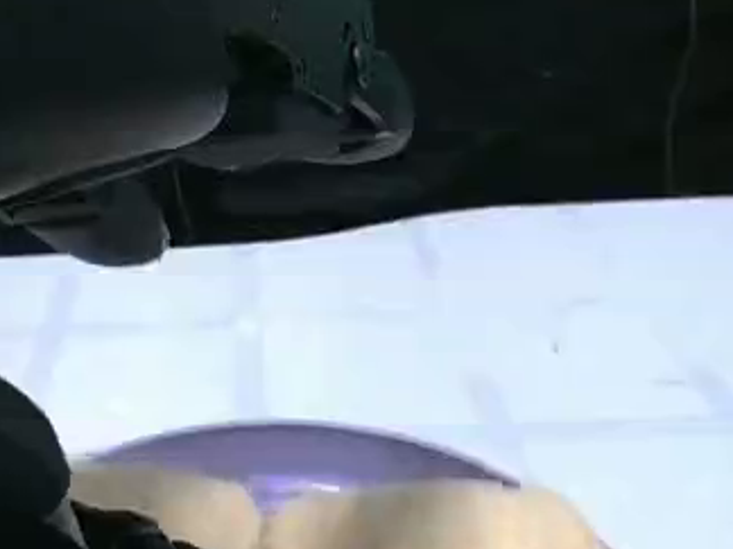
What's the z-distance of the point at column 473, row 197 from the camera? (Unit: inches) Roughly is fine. 32 inches
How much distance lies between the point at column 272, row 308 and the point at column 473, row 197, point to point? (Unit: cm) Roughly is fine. 42 centimetres
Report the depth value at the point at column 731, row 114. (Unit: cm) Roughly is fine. 78 centimetres
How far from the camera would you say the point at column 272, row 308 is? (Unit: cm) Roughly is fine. 41 centimetres
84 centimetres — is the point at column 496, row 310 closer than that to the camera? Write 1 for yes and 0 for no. 1
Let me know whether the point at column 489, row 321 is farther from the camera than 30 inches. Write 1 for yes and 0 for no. 0
